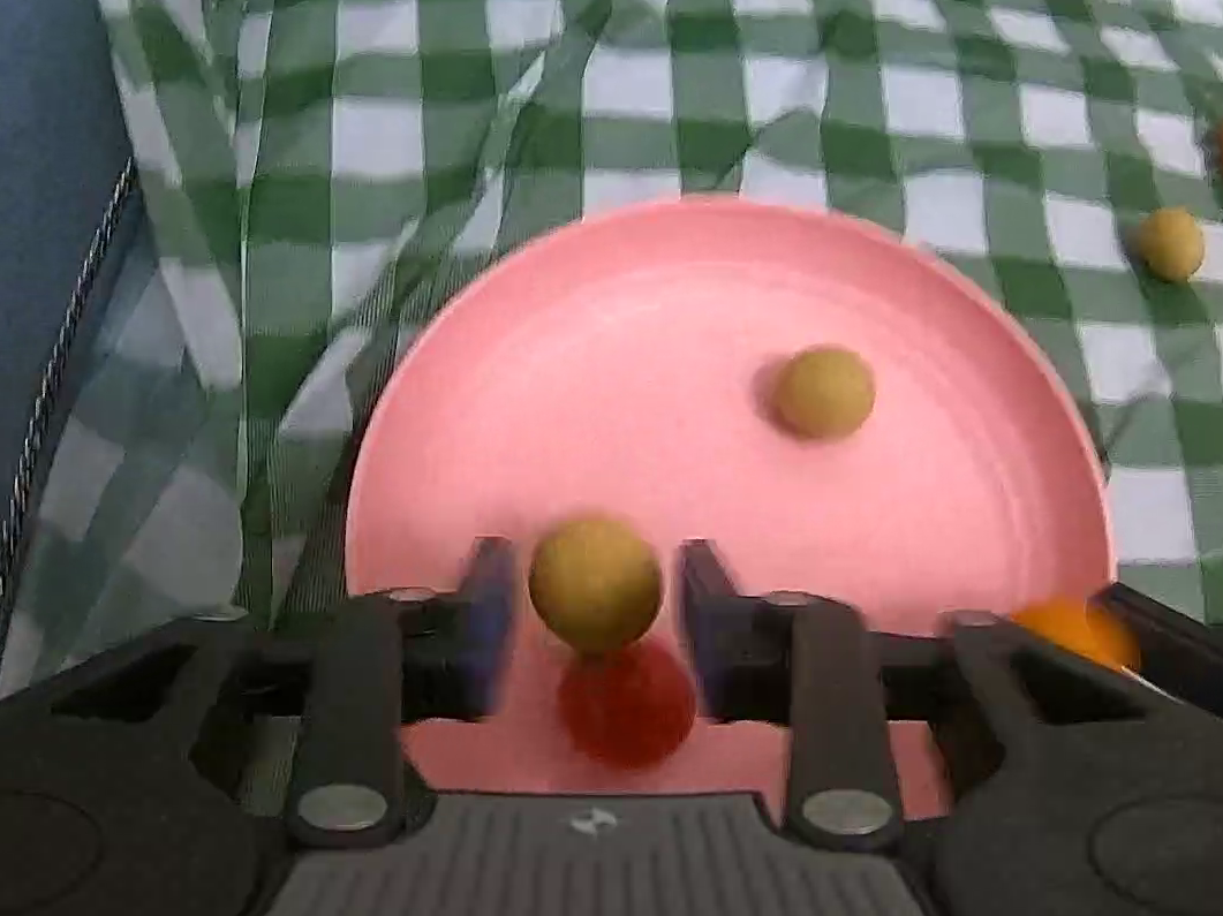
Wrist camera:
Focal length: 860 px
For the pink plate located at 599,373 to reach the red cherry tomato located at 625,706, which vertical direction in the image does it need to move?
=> down
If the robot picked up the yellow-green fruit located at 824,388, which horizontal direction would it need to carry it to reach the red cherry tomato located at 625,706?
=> left
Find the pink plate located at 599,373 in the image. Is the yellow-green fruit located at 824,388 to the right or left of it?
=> right
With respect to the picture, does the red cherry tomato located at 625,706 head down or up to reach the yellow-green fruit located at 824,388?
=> up
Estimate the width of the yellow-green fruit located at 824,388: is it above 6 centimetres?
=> no
